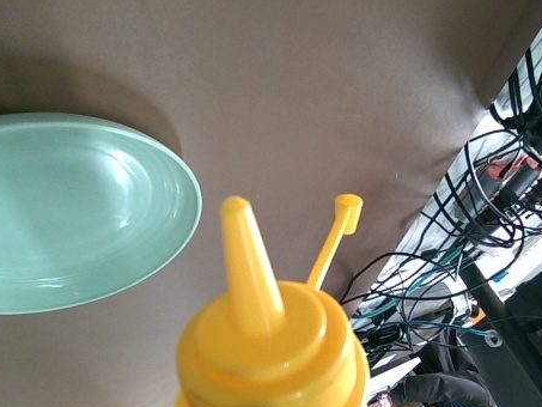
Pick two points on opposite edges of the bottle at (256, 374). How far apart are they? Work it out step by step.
Physical span: about 4.2 cm
Opposite edges: (178, 374), (367, 374)
Span in pixels = 367 - 178 = 189 px
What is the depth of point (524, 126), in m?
0.52
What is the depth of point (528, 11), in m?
0.39
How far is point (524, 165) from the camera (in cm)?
61.1
